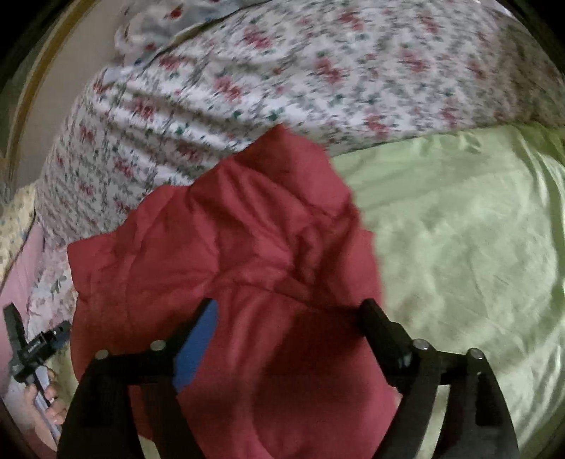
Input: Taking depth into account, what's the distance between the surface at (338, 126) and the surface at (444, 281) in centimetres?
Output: 24.1cm.
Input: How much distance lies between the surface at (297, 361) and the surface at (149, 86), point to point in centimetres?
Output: 39.2cm.
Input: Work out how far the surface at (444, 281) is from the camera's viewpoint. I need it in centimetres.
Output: 15.9cm.
